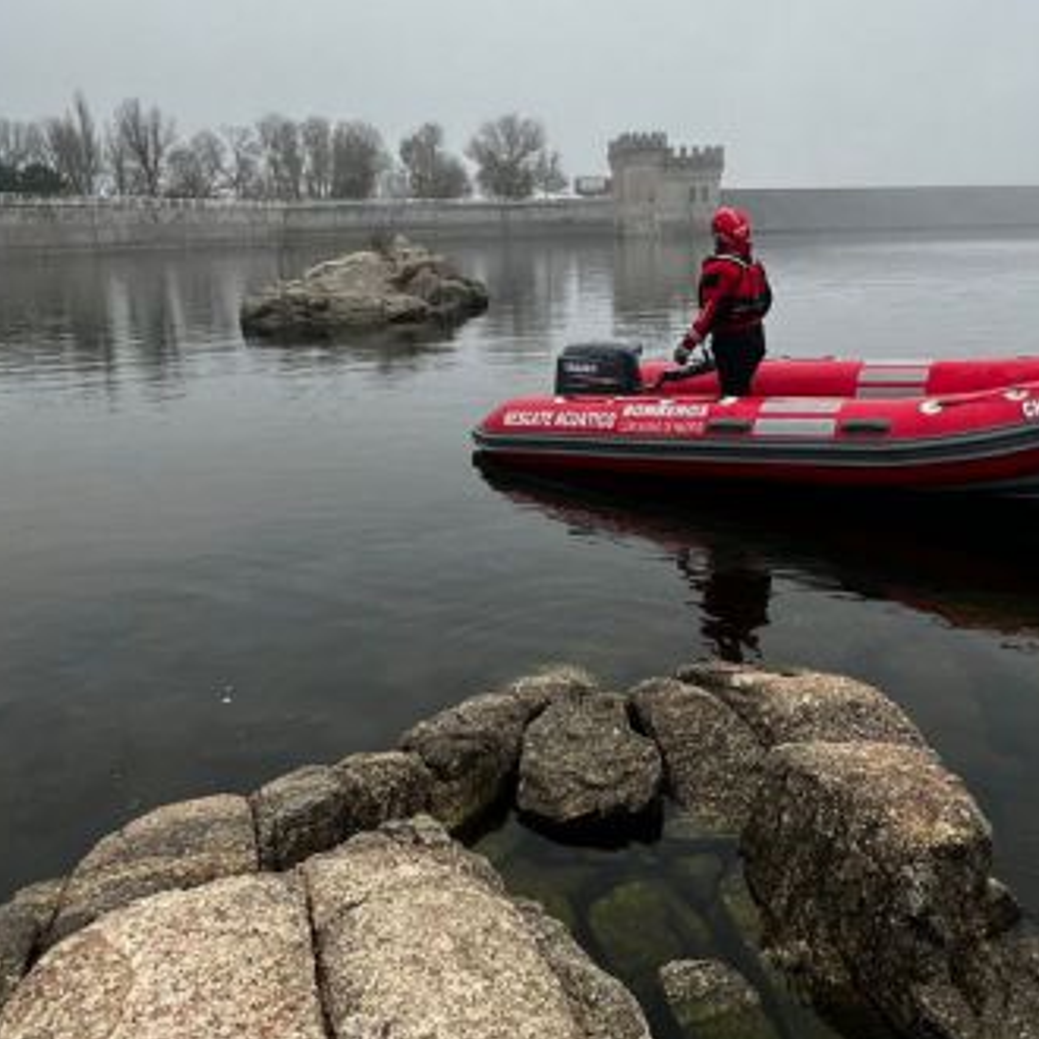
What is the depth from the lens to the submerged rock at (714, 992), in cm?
376.0
